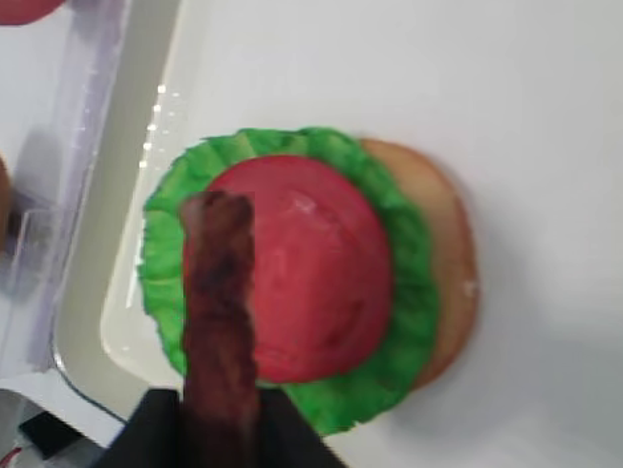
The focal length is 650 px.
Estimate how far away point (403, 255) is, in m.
0.222
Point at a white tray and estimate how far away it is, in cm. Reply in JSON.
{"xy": [509, 458], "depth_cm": 23.5}
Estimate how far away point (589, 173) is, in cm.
21.4
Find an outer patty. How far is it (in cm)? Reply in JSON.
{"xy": [420, 180], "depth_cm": 22.2}
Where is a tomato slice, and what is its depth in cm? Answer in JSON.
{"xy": [323, 271], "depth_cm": 22.6}
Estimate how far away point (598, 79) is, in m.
0.209
